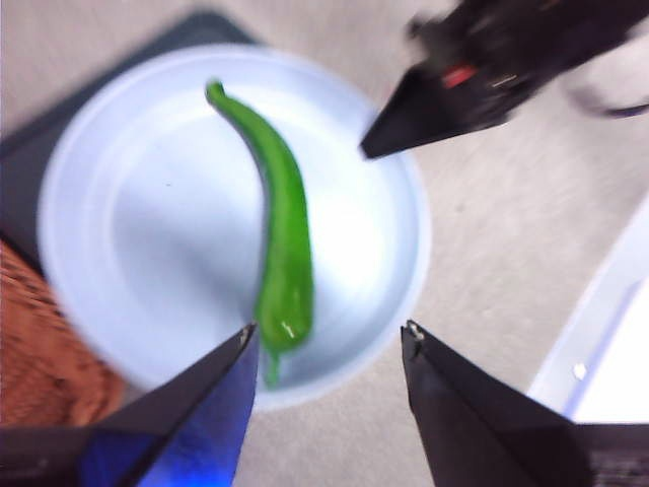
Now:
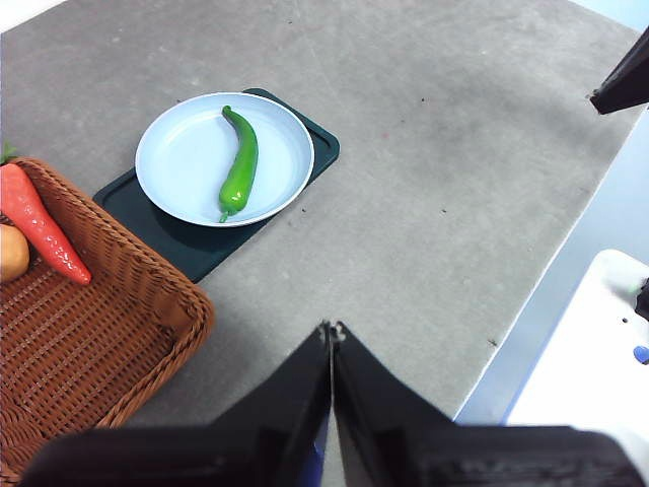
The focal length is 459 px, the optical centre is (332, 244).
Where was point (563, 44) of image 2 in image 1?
out of view
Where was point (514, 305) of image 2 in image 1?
[547, 349]
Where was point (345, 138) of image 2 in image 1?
hidden
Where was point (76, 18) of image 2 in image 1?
out of view
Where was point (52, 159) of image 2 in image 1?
out of view
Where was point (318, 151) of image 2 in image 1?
hidden
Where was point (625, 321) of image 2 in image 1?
out of view
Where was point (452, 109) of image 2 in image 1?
hidden
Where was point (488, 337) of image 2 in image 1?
hidden
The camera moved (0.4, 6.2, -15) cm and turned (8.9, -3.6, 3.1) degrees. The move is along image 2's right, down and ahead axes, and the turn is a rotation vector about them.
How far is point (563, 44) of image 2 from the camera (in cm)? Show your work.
Match in image 1: out of view, so can't triangulate
Depth by eye ≈ 71.6 cm
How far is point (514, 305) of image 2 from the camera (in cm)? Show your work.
Match in image 1: (547, 349)
Lens distortion: small
Corrected for the turn = (547, 349) rotated by (-8.9, 3.6, -3.1) degrees = (603, 419)
Shift in y = 419 − 305 = 114 px
Pixels from centre = 419 − 244 = 175 px
Depth = (focal length × move down − pixels from centre × move ahead) / shift = (459 × 6.2 − 175 × (-15)) / 114 = (2845.8 − (-2625)) / 114 = 5470.8 / 114 = 48.0 cm
